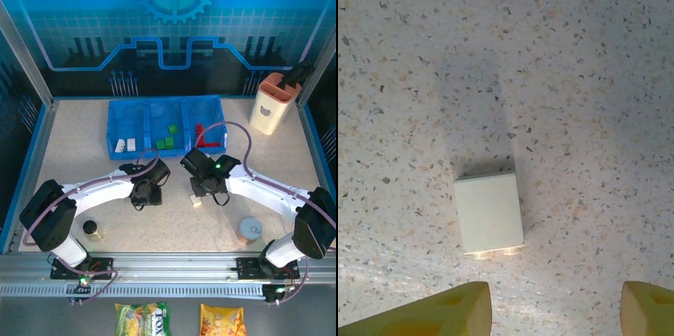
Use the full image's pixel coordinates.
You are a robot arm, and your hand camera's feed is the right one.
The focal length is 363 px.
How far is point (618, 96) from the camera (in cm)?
19.8
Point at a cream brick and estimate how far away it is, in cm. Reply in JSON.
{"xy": [488, 213], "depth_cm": 18.2}
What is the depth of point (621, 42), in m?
0.195
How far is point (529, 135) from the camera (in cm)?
19.6
